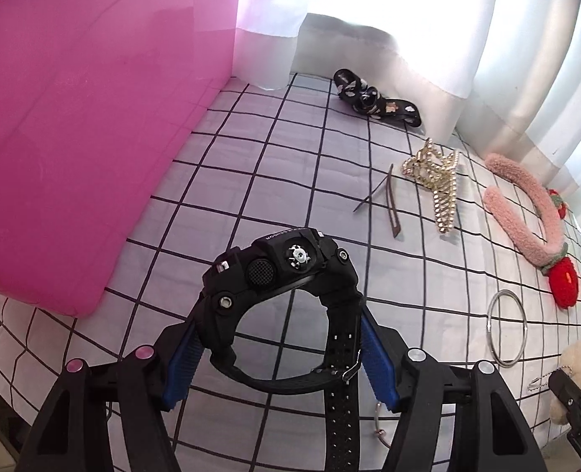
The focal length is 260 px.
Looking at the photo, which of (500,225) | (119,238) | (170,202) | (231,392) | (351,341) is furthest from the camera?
(500,225)

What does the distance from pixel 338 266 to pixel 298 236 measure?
0.022 metres

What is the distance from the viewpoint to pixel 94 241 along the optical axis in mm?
115

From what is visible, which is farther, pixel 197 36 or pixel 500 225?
pixel 500 225

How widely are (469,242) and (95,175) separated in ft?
0.919

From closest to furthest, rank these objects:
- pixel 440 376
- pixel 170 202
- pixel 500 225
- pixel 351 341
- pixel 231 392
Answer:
pixel 440 376, pixel 351 341, pixel 231 392, pixel 170 202, pixel 500 225

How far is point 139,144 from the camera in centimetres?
13.3

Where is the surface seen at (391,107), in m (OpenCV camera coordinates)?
(0.114, -0.145, 0.245)

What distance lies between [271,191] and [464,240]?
174mm

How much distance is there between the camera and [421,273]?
0.171m

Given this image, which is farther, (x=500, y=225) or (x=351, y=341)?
(x=500, y=225)

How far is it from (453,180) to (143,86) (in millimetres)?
240

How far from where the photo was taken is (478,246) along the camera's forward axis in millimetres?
189

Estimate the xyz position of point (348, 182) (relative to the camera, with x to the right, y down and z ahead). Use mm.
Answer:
(48, -43, 202)

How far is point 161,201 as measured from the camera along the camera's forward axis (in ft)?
0.568

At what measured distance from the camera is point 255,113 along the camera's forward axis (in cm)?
23.3

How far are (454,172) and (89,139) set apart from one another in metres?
0.260

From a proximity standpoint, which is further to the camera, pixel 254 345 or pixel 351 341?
pixel 254 345

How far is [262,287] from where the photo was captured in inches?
3.03

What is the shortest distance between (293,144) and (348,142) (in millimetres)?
54

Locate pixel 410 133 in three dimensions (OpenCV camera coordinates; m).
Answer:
(0.137, -0.116, 0.251)

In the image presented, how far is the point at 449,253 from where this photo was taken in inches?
7.17

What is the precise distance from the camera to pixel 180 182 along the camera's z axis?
183 millimetres
